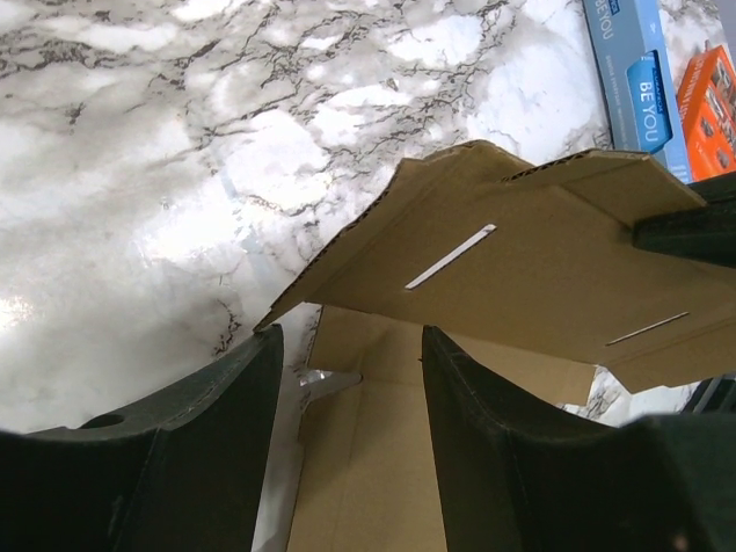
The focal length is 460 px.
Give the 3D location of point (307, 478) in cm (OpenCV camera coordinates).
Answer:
(-2.2, 7.4, 16.5)

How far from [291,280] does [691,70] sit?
43.9 centimetres

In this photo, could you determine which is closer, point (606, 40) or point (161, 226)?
point (161, 226)

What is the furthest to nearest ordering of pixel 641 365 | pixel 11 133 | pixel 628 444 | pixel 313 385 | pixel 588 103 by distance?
pixel 588 103 → pixel 641 365 → pixel 313 385 → pixel 11 133 → pixel 628 444

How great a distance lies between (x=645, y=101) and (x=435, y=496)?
0.960 ft

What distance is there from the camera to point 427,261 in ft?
0.474

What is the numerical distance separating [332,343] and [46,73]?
4.97 inches

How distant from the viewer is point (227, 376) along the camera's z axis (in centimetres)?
9.8

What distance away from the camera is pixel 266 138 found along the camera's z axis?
17.5 centimetres

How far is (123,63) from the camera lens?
0.150 metres

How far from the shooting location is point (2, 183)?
12.8 cm

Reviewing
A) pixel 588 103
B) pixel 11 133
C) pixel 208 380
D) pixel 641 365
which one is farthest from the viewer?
pixel 588 103

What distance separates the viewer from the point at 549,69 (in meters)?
0.290

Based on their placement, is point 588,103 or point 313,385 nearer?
point 313,385

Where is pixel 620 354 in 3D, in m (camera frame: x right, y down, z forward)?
(0.132, 0.041, 0.235)

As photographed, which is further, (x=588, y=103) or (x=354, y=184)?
(x=588, y=103)

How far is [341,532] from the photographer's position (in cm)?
17.0

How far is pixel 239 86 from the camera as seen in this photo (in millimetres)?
172

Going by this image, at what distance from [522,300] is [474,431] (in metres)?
0.109

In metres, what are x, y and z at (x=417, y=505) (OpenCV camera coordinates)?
(0.021, 0.095, 0.186)

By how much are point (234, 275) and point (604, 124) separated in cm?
28.6

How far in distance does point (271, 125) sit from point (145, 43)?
4.9cm

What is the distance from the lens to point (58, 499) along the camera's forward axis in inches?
1.87
